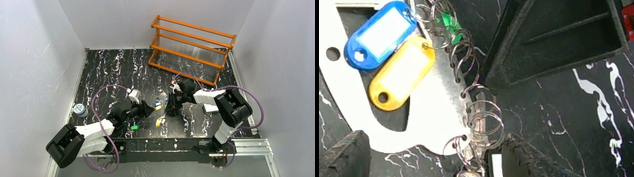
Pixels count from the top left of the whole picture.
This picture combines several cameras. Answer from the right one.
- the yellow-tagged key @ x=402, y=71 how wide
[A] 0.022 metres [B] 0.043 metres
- A
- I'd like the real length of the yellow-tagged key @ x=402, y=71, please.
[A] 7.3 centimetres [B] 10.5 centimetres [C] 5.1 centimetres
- C
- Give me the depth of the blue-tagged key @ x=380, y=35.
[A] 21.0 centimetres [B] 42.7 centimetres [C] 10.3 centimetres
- A
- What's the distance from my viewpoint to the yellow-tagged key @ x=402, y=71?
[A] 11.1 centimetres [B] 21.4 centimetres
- B
